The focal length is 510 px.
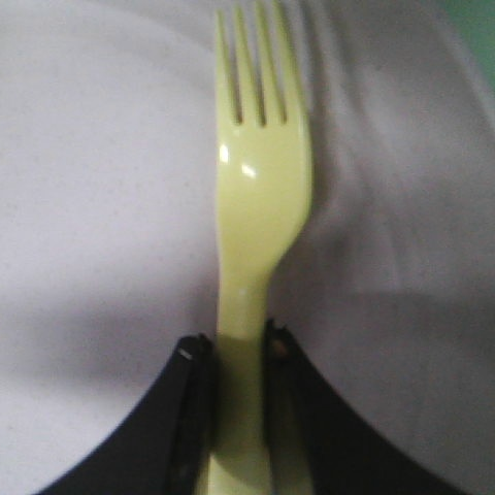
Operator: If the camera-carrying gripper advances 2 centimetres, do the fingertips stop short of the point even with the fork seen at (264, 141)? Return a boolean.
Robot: False
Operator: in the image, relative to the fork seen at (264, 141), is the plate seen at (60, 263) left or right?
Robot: left
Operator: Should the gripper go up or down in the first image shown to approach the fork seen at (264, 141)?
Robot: up
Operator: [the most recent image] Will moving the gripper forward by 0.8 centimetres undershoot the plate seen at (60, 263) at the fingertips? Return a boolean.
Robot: True
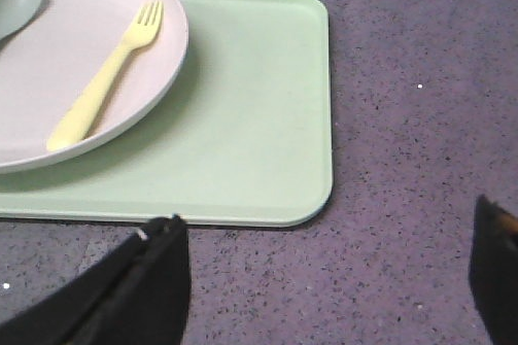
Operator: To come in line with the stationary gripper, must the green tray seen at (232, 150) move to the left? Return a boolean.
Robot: False
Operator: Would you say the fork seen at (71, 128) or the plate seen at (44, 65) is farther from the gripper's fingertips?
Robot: plate
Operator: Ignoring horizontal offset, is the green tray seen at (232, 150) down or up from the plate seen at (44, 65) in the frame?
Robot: down
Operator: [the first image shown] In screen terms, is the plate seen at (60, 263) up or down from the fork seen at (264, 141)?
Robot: down
